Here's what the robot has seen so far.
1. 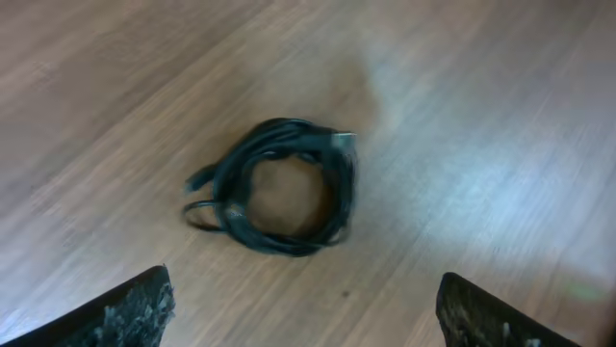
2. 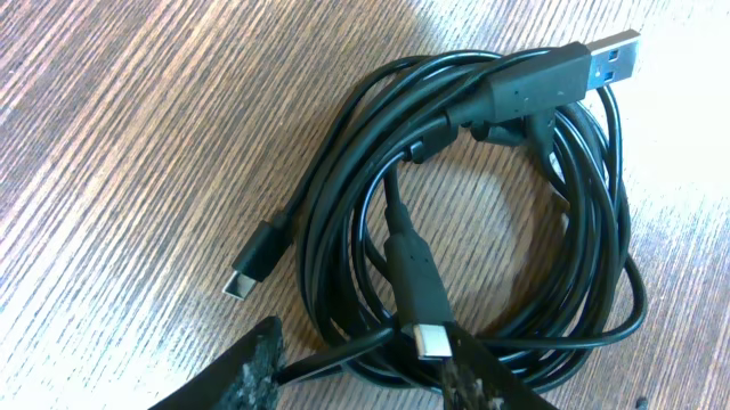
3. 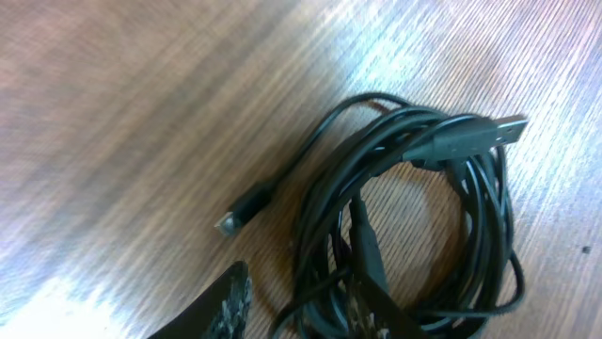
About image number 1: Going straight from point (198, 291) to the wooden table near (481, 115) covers 31 centimeters.
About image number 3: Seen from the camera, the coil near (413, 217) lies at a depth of 15 centimeters.
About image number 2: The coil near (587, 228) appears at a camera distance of 12 centimeters.
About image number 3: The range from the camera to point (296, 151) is 13 centimeters.
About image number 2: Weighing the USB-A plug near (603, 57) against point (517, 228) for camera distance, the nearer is the USB-A plug near (603, 57).
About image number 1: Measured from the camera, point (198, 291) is 22 centimeters away.
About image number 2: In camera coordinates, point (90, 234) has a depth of 10 centimeters.
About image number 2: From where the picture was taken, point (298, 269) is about 10 centimeters away.
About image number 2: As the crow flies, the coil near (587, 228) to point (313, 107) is 10 centimeters.
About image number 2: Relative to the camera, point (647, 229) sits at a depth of 14 centimeters.
